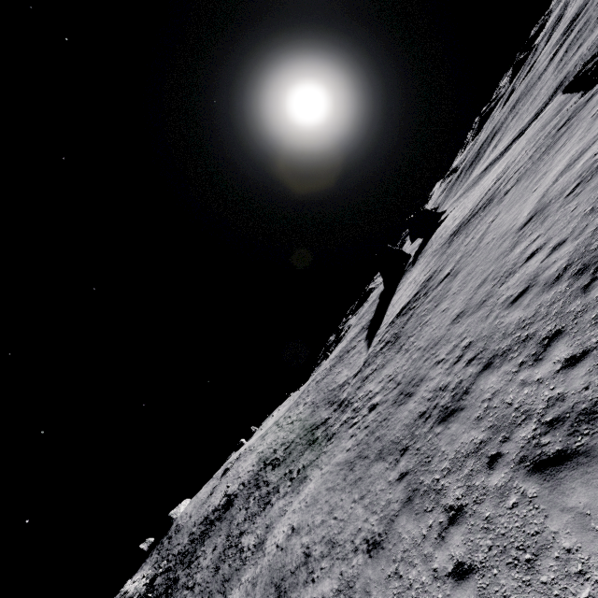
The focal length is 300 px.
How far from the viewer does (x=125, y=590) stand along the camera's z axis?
4353cm

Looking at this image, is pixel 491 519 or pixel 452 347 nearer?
pixel 491 519

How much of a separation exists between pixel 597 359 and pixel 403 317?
66.0 feet

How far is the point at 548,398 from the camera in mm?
5434

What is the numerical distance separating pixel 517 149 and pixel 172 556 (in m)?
63.9

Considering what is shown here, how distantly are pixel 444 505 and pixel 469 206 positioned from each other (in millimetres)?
29960

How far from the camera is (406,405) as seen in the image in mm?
12352

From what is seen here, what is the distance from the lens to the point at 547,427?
508cm

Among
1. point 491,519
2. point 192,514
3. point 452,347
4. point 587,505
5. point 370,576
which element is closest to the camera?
point 587,505

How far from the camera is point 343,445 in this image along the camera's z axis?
1702cm

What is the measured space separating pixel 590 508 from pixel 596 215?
7.34m

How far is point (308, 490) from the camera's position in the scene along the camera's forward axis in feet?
57.7

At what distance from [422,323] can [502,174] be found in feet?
54.0

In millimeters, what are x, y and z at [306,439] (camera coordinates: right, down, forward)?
(669, 13419, 28531)

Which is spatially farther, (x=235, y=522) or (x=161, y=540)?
(x=161, y=540)

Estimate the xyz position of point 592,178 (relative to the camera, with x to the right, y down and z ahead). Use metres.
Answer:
(8.91, -3.64, 9.07)

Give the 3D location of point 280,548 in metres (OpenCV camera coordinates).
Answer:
(-0.92, 12.59, 15.12)

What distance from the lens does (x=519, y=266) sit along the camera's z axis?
10.2 metres

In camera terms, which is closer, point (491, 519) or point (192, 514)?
point (491, 519)

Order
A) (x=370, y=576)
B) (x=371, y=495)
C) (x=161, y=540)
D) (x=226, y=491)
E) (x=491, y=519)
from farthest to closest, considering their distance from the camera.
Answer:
1. (x=161, y=540)
2. (x=226, y=491)
3. (x=371, y=495)
4. (x=370, y=576)
5. (x=491, y=519)

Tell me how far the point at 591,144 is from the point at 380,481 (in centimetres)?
1438

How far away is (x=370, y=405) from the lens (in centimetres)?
1722

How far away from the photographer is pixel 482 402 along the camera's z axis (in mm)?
7383
